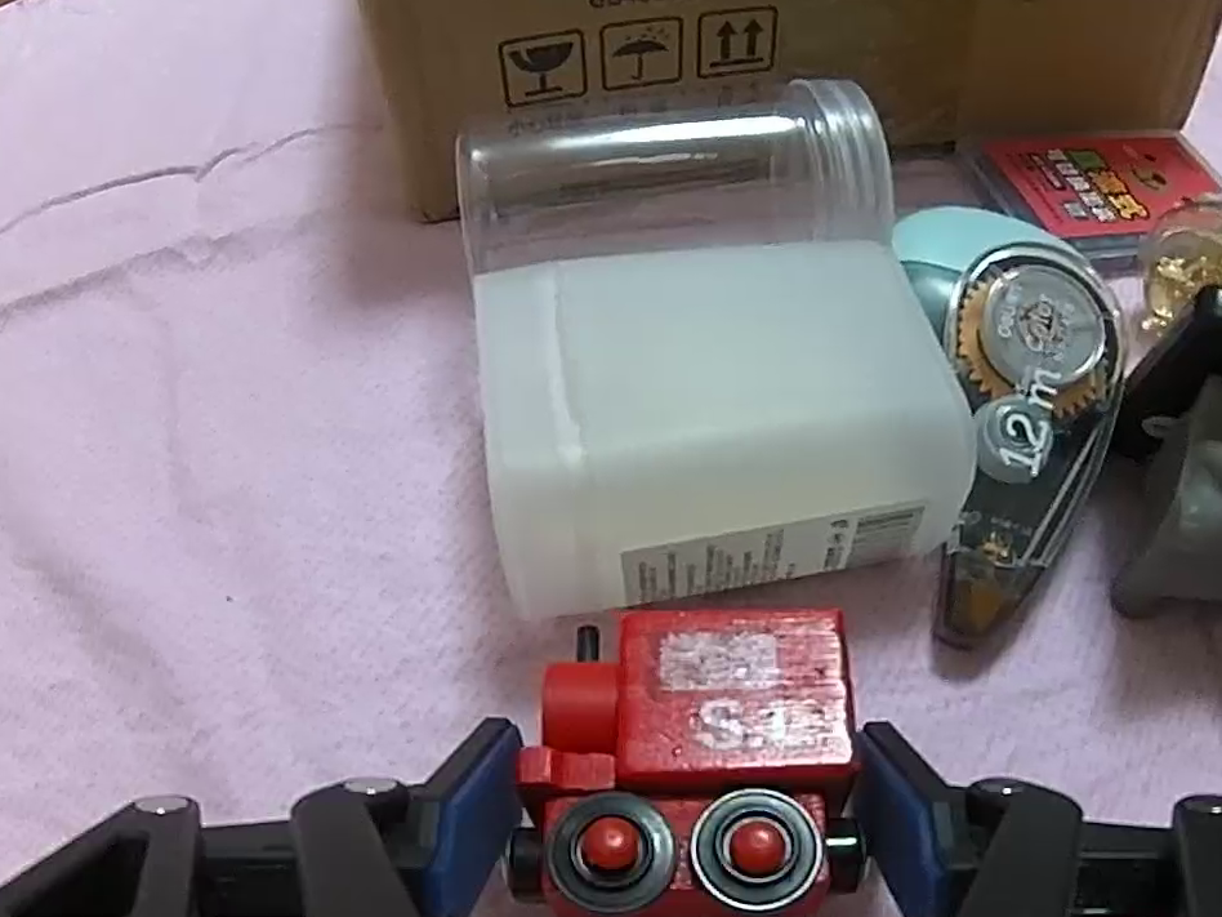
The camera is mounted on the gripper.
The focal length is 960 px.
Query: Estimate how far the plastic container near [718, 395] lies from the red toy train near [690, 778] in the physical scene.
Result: 63 mm
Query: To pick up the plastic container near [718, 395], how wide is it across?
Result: 80 mm
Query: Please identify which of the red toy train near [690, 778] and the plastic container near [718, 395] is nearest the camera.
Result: The red toy train
